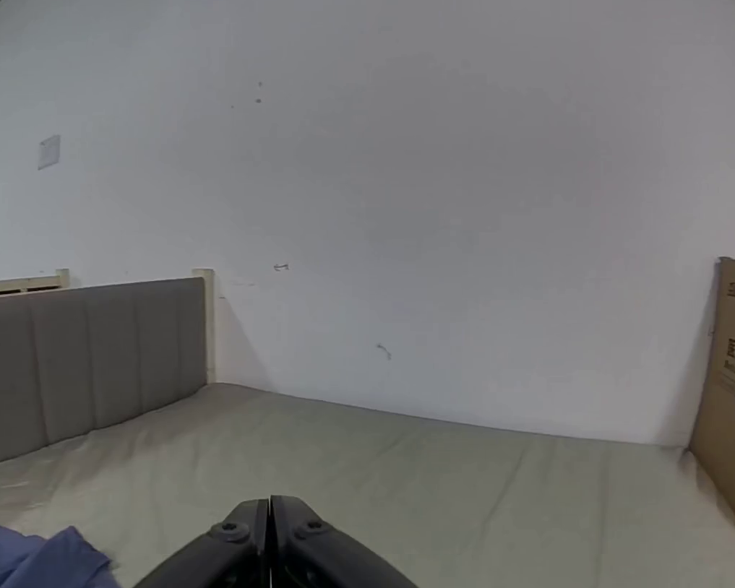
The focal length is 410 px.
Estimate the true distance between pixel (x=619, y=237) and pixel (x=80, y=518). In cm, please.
129.2 cm.
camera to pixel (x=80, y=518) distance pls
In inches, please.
18.8 in.
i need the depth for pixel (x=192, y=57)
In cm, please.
126.6 cm.
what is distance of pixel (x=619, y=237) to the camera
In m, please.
0.937 m.
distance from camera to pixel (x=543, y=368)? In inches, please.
40.2 in.
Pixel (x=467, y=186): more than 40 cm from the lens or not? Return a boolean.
True
